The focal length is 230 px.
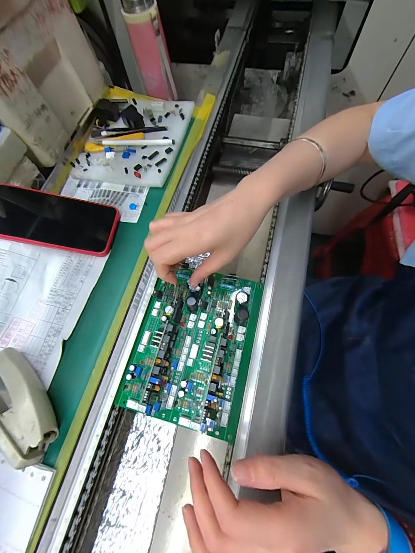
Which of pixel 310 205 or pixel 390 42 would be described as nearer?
pixel 310 205

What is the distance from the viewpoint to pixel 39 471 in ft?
0.733

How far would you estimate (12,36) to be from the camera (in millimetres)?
342

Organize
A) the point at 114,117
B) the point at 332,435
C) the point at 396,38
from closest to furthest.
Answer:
the point at 332,435
the point at 114,117
the point at 396,38

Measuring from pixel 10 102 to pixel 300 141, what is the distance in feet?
1.420

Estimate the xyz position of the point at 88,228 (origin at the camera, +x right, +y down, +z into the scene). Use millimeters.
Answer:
(-166, -67, 326)

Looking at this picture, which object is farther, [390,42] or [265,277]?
[390,42]

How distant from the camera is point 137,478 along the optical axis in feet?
1.019

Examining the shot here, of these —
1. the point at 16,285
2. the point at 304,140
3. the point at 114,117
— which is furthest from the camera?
the point at 114,117

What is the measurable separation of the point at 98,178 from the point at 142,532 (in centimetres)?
48.7

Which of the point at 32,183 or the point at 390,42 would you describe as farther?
the point at 390,42

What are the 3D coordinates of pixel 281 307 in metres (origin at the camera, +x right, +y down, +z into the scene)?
(0.086, 0.036, 0.273)

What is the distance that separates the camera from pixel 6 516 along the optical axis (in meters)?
0.215

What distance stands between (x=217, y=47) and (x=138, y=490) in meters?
0.800

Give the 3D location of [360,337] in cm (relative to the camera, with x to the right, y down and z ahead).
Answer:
(21.8, 8.7, 33.3)

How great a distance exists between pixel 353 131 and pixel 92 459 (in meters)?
0.453

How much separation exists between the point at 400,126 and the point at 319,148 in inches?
3.05

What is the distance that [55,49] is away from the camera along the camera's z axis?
0.410 m

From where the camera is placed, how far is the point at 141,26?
40.8cm

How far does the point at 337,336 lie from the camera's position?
36.8cm

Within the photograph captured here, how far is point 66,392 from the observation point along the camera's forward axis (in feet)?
0.848

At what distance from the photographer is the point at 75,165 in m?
0.371

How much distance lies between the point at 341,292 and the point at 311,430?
9.03 inches
